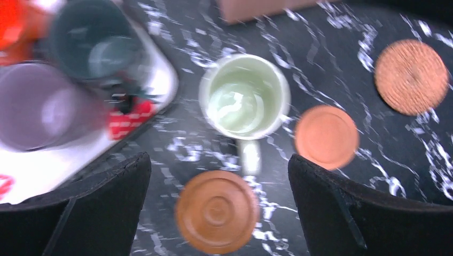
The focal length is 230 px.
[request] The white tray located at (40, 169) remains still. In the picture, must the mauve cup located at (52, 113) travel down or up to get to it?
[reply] Down
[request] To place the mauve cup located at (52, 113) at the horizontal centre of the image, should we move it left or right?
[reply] Right
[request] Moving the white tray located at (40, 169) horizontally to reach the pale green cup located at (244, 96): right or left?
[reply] Right
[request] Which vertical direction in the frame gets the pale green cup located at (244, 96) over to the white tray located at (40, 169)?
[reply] Down
